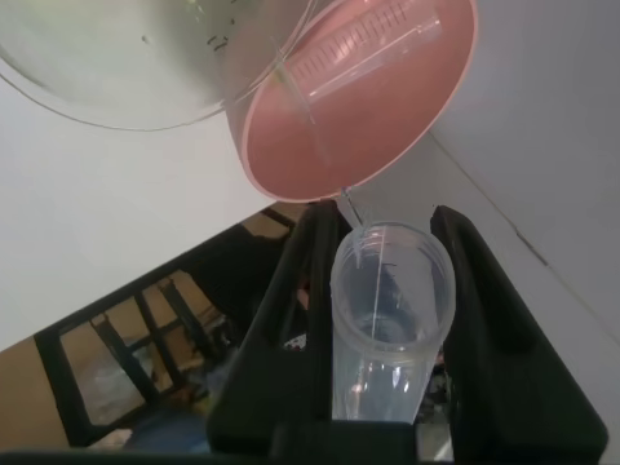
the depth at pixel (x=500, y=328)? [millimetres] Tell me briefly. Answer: It's 80 millimeters away.
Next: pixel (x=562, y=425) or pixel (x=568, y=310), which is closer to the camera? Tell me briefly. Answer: The closer one is pixel (x=562, y=425).
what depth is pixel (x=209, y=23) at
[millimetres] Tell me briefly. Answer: 225 millimeters.
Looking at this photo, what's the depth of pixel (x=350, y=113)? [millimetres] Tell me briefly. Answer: Estimated at 293 millimeters.
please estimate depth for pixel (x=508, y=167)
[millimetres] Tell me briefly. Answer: The camera is 351 millimeters from pixel (x=508, y=167).
